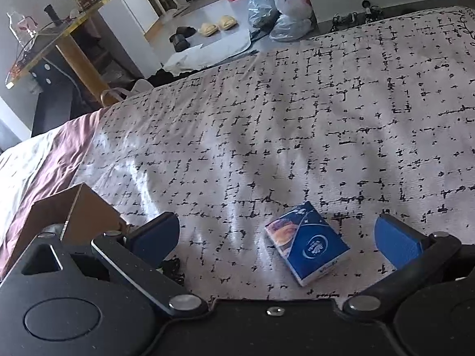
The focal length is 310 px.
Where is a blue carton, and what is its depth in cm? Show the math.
Pixel: (309, 245)
Edge pixels: (283, 257), (330, 227)
Size in the image = √((330 - 283)² + (257 - 227)²) = 56 px
Physical size ≈ 4.9 cm
Distance from the camera = focal length × physical size / size in the image = 310 × 4.9 / 56 = 27.1 cm
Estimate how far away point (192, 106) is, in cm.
54.4
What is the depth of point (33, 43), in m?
0.73
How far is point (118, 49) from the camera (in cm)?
158.4
